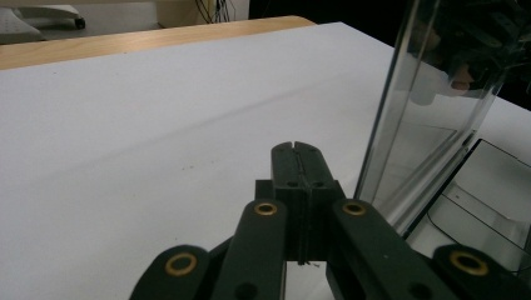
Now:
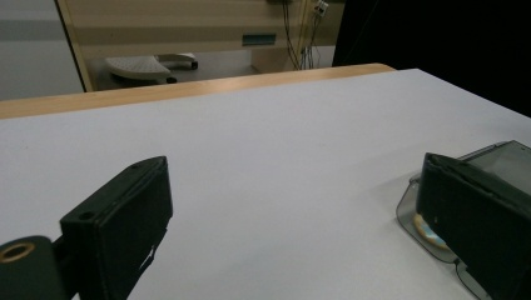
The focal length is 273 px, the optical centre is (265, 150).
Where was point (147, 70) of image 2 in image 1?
[1, 30]
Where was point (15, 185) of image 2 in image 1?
out of view
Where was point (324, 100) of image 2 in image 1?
[210, 74]
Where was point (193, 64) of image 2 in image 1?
[78, 22]
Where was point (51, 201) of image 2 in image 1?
out of view
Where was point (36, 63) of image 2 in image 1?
out of view
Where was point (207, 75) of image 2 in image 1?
[99, 36]
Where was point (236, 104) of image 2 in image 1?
[31, 95]
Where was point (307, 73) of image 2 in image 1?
[195, 29]
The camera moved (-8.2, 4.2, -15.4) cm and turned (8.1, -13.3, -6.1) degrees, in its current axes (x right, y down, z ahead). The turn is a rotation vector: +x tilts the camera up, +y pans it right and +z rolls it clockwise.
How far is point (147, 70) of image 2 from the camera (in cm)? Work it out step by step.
Same point in image 1: (1, 30)
Lens distortion: small
Corrected for the turn = (1, 30) rotated by (-8.1, 13.3, 6.1) degrees = (120, 70)
Shift in x = 120 - 147 = -27 px
Pixels from centre = 120 - 265 = -145 px
Depth = (focal length * move right - pixels from centre * move ahead) / shift = (273 * (-8.2) - (-145) * (-15.4)) / (-27) = (-2238.6 - 2233) / (-27) = -4471.6 / (-27) = 165.6 cm
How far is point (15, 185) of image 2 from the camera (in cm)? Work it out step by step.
Same point in image 1: out of view, so can't triangulate
Depth ~ 24.1 cm
